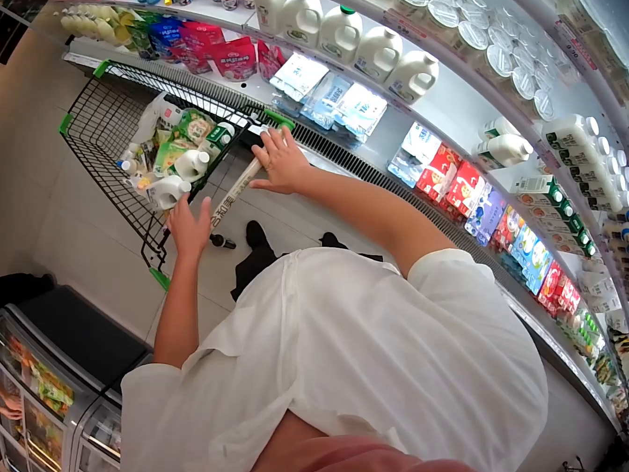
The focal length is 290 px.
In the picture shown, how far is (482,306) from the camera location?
0.815 ft

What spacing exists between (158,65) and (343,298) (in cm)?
144.2

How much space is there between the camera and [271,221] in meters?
1.66

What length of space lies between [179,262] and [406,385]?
0.56 meters

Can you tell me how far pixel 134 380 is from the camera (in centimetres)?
33.4

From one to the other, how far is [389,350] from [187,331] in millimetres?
429

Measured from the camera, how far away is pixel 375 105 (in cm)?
91.1

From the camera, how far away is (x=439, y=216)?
1242 millimetres

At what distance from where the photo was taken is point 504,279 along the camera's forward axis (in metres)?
1.39

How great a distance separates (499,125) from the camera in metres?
0.74

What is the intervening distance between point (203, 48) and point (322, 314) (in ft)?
3.93

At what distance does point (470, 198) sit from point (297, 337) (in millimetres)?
1022

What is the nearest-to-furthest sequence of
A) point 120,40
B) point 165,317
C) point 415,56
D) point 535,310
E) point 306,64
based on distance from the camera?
point 165,317
point 415,56
point 306,64
point 120,40
point 535,310

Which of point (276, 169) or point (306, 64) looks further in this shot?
point (306, 64)

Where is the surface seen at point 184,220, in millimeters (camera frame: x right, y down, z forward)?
(-303, -40, 632)

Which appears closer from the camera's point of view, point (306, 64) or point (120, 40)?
point (306, 64)

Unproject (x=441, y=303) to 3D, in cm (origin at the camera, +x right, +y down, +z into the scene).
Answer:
(13.5, 6.8, 27.8)

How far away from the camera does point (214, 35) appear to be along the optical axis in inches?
38.54

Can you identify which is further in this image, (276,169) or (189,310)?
(276,169)

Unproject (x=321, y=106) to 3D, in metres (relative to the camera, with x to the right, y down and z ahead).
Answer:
(0.039, -0.496, 1.033)

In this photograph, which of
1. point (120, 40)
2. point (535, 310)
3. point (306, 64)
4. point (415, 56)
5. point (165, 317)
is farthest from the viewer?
point (535, 310)

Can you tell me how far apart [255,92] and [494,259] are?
1417 mm

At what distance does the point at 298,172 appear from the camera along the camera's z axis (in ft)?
1.98
